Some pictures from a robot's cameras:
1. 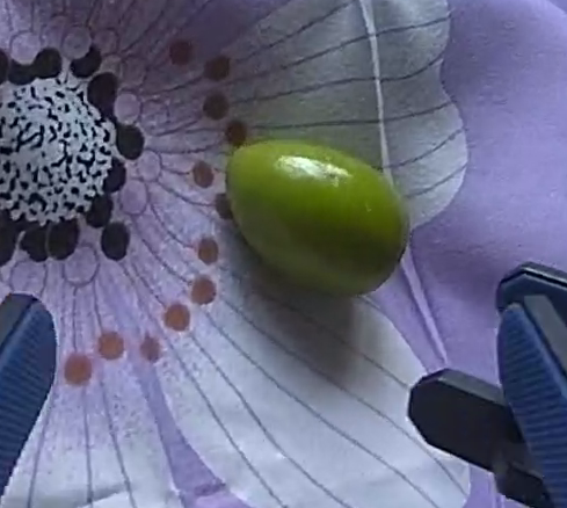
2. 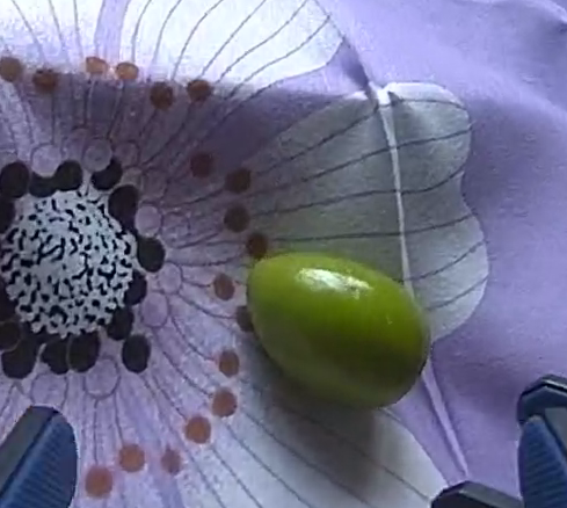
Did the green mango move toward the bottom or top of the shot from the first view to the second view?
Bottom.
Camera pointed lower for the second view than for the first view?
No.
